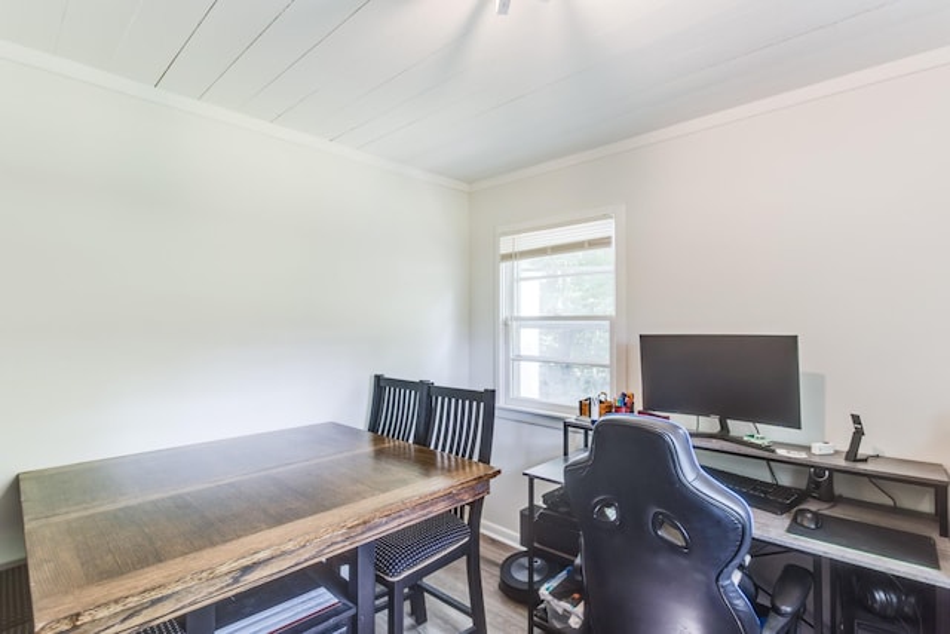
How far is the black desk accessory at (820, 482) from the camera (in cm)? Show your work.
Endpoints: (820, 467), (820, 500)
Actual size ≈ 13.1 cm
Apparent size = 500 - 467 = 33 px
Focal length ≈ 470 px
Depth = focal length · actual size / apparent size = 470 · 13.1 / 33 = 186.6 cm
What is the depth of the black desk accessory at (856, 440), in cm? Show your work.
Endpoints: (854, 413), (854, 462)
Actual size ≈ 18.1 cm
Apparent size = 462 - 413 = 49 px
Depth = focal length · actual size / apparent size = 470 · 18.1 / 49 = 173.6 cm
